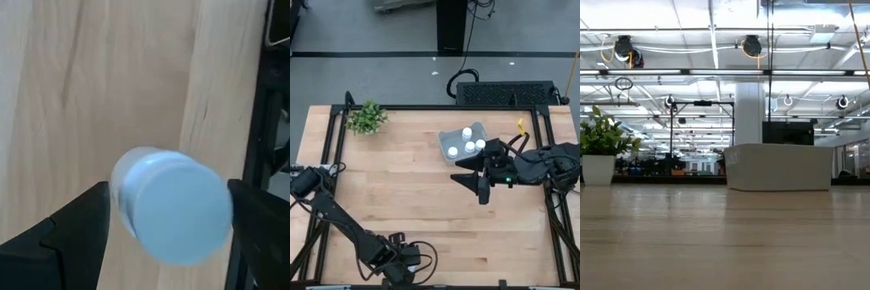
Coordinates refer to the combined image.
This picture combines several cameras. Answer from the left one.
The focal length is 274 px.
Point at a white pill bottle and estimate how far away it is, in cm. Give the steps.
Pixel: (170, 207)
Edges: (137, 240), (203, 165)
Span in the image = sqrt((203 - 137)**2 + (240 - 165)**2) = 100 px
Physical span ~ 3.3 cm
Depth = focal length * physical span / span in the image = 274 * 3.3 / 100 = 9.0 cm
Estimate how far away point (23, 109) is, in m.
0.149
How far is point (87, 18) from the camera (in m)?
0.154
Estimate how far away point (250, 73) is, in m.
0.173
